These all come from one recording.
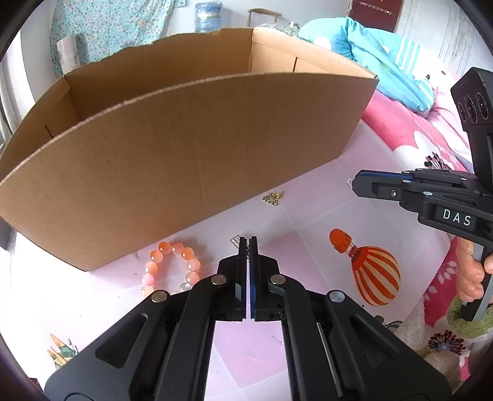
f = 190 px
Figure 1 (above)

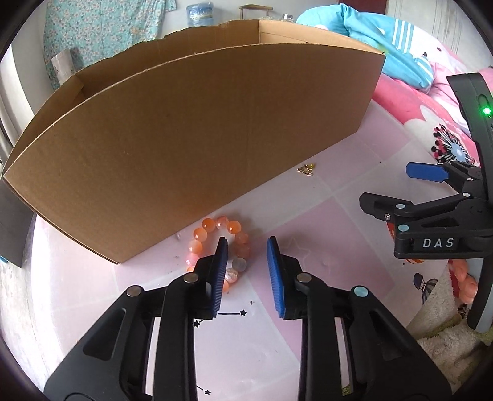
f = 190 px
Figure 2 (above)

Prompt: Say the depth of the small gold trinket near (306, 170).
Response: Somewhere near 0.170 metres.

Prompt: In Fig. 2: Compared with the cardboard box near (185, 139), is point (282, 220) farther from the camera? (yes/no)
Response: Yes.

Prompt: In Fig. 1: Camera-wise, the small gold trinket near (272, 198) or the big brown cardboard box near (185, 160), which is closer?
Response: The big brown cardboard box is nearer the lens.

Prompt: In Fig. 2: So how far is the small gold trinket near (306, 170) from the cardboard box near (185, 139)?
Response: It comes to 0.123 metres.

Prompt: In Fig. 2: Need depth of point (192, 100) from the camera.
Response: 0.067 metres from the camera.

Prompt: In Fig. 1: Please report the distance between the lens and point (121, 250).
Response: 0.117 metres.

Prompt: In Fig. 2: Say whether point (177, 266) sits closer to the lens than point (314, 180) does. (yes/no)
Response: Yes.

